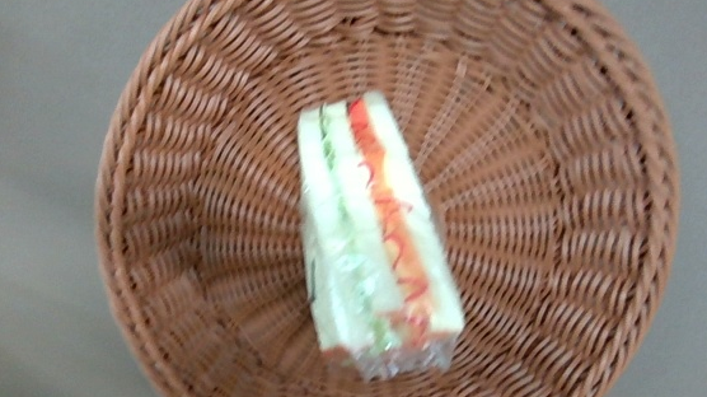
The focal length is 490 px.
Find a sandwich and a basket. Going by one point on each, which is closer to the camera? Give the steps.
Sandwich: at (375, 239), depth ≈ 20.2 cm
Basket: at (190, 214), depth ≈ 29.7 cm
Depths: 20.2 < 29.7
Answer: sandwich
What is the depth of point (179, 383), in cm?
27.1
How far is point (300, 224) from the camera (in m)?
0.26
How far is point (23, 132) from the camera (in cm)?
30.7
